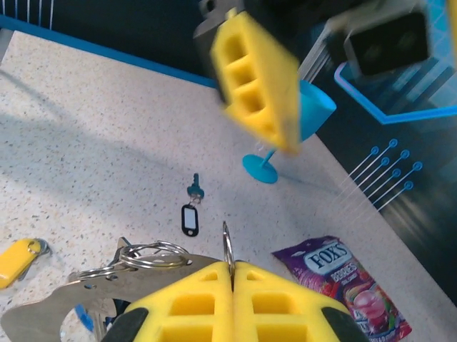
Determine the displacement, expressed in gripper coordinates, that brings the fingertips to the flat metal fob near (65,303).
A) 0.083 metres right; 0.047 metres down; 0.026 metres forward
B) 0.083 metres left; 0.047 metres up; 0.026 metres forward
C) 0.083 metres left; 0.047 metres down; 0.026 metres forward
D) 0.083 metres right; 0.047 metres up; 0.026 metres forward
C
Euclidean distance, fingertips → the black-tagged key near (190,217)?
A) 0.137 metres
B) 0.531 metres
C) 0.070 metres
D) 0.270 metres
D
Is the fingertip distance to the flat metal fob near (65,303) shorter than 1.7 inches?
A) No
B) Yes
A
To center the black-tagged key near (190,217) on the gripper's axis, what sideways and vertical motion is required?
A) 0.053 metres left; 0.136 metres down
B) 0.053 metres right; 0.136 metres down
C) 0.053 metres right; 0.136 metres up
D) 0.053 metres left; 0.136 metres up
A
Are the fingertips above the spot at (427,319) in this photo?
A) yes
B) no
A
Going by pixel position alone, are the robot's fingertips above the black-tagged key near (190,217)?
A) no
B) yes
A
